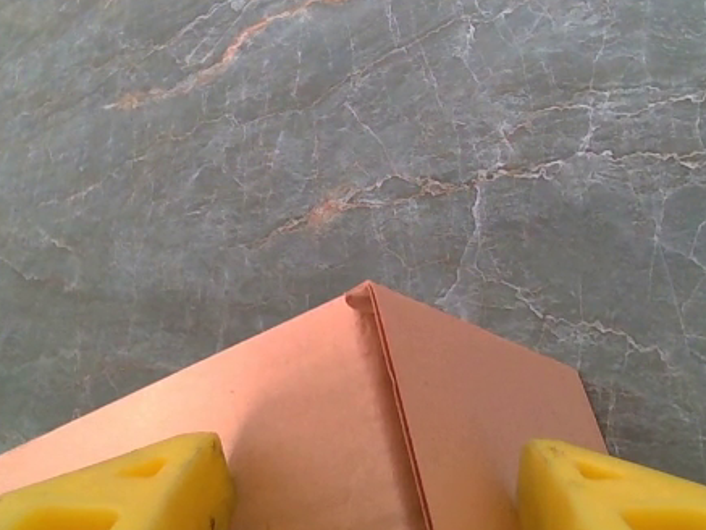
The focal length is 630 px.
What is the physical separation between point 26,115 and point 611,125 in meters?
0.369

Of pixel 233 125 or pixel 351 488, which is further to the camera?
pixel 233 125

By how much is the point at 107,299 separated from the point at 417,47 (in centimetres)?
18.2

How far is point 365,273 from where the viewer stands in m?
0.216

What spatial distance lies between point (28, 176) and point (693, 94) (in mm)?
358

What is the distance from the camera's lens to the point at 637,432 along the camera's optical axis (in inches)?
6.10

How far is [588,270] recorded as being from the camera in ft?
0.564

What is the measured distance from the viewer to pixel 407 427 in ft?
0.275

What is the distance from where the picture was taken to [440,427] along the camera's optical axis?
91mm

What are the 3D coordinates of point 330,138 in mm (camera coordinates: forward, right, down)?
(242, -9, -49)

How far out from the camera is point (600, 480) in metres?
0.077

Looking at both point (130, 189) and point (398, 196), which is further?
point (130, 189)

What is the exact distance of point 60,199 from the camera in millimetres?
349

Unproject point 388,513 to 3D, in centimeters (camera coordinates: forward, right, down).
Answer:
(8.2, 0.5, 3.1)

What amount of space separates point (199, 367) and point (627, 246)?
11.7cm

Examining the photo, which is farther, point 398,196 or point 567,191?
point 398,196

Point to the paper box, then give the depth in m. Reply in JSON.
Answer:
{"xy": [380, 448], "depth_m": 0.085}

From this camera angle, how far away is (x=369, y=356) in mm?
90
